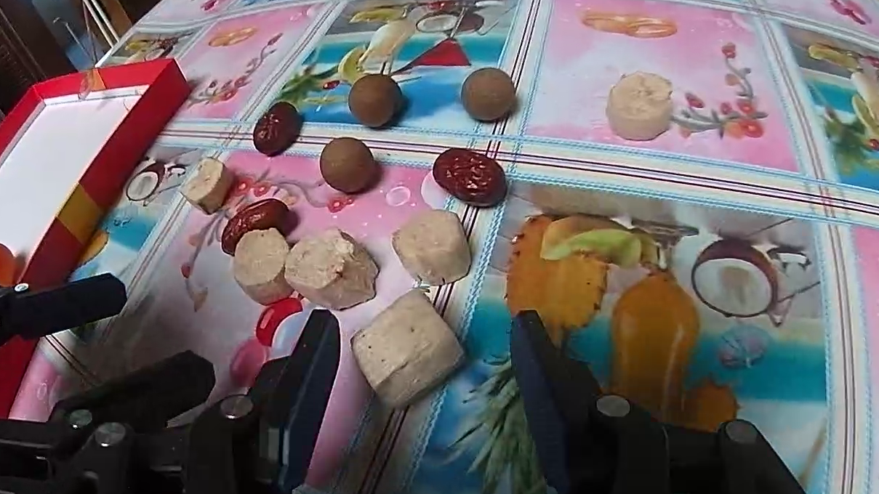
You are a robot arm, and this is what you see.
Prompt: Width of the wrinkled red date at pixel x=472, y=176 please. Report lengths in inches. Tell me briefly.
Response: Maybe 0.7 inches.

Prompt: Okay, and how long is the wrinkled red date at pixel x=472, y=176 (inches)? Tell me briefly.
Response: It comes to about 1.1 inches.

